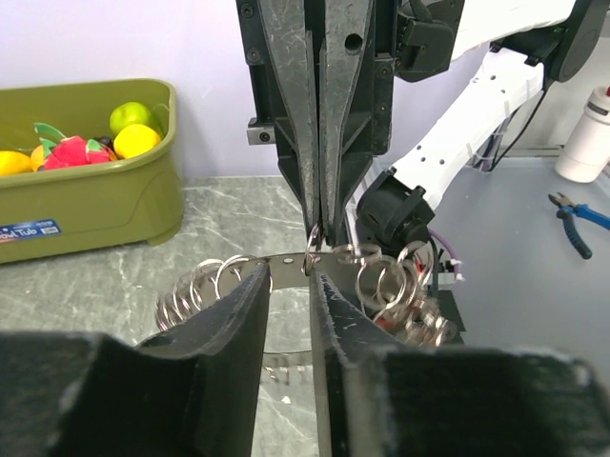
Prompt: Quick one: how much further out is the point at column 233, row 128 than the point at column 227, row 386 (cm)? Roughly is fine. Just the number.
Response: 64

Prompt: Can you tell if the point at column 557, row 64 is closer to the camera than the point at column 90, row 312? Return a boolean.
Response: true

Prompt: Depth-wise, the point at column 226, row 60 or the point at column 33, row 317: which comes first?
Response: point at column 33, row 317

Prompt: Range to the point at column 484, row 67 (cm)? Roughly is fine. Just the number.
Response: 43

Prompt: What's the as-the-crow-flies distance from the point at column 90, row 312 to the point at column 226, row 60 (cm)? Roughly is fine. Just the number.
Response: 45

